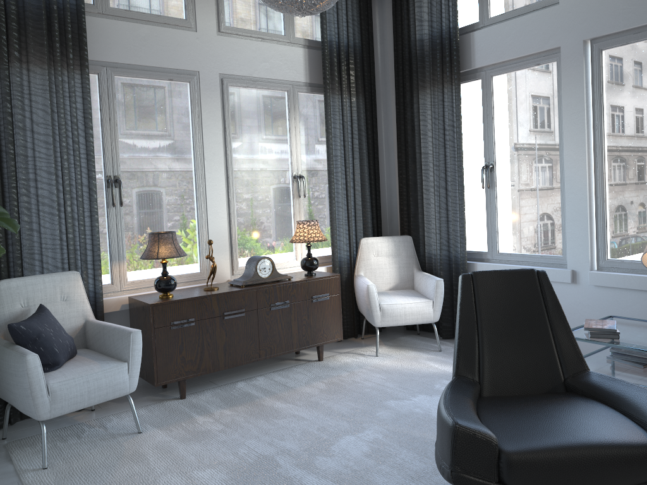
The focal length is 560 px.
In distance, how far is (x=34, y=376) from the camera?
8.24ft

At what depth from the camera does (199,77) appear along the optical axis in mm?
3905

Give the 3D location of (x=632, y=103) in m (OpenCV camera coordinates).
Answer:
(1.88, -0.71, 3.41)

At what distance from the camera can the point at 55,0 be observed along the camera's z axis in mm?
3207

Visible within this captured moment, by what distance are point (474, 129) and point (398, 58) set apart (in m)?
0.92

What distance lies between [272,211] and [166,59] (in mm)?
1321

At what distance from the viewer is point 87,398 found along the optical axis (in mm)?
2685

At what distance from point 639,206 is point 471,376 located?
74.8 inches

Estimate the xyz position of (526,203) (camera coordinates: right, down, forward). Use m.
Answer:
(1.46, -0.12, 4.02)

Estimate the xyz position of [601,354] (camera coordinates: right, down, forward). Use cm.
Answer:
(151, 73, 305)

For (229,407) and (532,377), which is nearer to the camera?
(532,377)

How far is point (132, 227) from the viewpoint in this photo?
3.64 metres

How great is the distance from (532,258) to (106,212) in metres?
2.91

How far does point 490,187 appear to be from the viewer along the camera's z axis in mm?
4219

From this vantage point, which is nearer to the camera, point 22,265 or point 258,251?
point 22,265

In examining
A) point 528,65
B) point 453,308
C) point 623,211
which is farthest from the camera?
point 453,308

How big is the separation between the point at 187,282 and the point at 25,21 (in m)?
1.85

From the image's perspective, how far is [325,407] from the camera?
3112 millimetres

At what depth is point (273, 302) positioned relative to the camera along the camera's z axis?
145 inches

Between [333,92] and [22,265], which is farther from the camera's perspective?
[333,92]

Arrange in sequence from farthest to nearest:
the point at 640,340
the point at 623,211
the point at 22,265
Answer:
the point at 623,211
the point at 22,265
the point at 640,340

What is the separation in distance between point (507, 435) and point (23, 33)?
316cm

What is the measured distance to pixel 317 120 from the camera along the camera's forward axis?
4.55 meters
